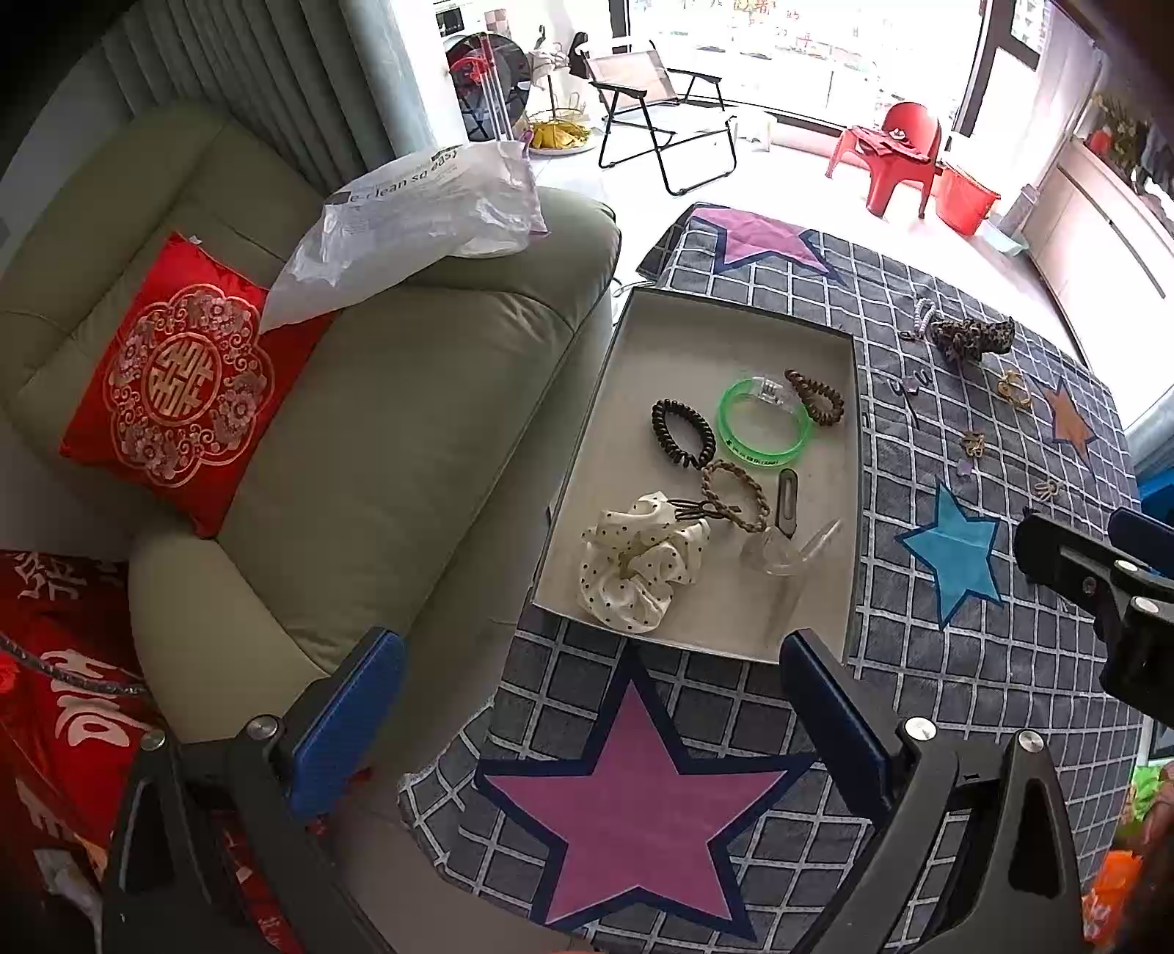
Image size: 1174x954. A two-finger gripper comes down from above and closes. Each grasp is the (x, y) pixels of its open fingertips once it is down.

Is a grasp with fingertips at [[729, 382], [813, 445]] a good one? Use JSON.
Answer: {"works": true}

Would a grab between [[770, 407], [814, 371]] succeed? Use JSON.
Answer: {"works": true}

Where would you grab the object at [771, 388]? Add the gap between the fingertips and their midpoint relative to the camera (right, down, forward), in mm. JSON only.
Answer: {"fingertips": [[729, 382], [815, 443]], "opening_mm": 90, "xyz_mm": [149, -75, 348]}

